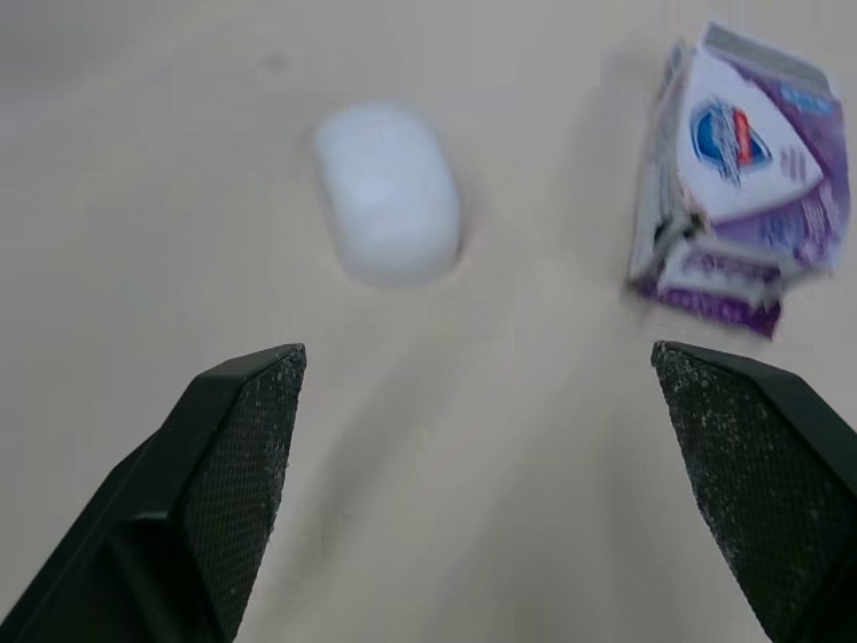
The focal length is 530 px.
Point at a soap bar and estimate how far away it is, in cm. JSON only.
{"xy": [387, 196], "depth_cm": 15.6}
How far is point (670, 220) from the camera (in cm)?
15.8
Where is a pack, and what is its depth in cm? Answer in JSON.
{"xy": [745, 174], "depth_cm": 16.0}
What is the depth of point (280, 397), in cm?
9.0
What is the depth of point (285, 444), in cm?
9.4
